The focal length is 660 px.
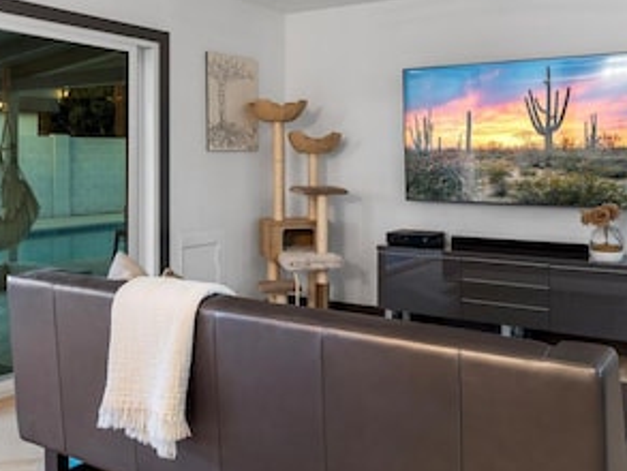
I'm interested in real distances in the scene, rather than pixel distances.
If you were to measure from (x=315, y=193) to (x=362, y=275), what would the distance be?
79 cm

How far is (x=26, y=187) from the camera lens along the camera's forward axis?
12.1 ft

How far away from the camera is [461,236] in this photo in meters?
4.59

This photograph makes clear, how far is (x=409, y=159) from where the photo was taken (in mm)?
4606

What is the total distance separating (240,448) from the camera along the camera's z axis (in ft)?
6.75

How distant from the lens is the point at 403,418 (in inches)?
66.9

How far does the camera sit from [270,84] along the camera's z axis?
5120 mm

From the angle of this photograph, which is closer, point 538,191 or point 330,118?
point 538,191

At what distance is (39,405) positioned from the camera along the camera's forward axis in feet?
8.53

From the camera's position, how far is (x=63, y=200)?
386cm

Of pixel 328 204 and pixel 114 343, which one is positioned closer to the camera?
pixel 114 343

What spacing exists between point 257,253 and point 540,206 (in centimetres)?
212

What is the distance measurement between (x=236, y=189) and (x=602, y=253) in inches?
99.5

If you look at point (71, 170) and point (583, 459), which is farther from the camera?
point (71, 170)

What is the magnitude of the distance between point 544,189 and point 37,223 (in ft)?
9.87

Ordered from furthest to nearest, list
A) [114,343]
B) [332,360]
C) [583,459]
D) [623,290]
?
[623,290]
[114,343]
[332,360]
[583,459]

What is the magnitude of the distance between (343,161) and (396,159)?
0.47 meters

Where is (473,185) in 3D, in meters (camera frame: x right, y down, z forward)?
(1.07, -0.34, 4.37)

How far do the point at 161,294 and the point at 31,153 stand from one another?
1.97m

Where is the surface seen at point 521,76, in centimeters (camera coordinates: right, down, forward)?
(133, -102, 408)

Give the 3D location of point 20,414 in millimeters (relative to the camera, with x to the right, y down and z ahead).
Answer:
(-1106, 661, 2686)

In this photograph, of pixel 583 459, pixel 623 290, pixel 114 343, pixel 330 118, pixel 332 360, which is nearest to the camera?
pixel 583 459

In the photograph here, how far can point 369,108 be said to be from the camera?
193 inches
